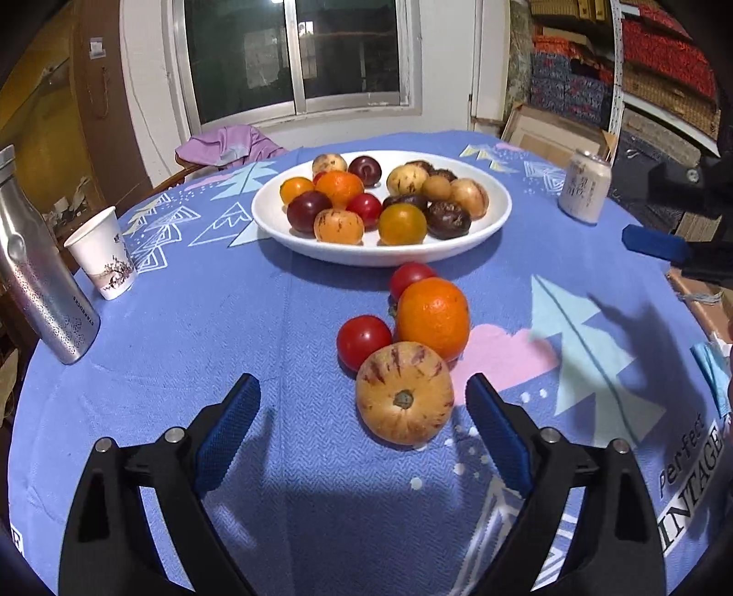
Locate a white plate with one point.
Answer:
(497, 216)

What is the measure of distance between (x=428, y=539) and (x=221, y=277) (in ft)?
0.794

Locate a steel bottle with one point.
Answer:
[37,280]

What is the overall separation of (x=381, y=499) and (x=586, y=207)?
0.380 m

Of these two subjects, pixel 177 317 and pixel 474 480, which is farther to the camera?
pixel 177 317

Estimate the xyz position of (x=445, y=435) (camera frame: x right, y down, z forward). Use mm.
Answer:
(42, 67, 126)

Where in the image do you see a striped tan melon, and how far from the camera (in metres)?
[404, 393], 0.111 metres

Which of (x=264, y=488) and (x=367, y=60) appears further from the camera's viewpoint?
(x=367, y=60)

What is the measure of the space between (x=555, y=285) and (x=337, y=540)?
23.6 cm

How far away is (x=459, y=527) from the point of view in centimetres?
9.2

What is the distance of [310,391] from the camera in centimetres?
14.9

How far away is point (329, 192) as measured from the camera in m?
0.244

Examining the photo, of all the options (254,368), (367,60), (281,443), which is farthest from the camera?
(367,60)

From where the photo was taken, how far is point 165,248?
0.278 metres

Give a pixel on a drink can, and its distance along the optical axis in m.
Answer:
[585, 186], 0.245 m

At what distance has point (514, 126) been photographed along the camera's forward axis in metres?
1.128

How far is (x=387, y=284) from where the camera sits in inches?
8.14

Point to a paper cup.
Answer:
[103, 252]

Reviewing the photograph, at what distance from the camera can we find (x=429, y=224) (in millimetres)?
227

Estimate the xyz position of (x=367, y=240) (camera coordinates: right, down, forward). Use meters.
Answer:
(0.005, -0.051, 0.232)

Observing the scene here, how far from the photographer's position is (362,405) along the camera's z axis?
0.384 ft

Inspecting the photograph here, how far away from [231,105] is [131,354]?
4.648 ft
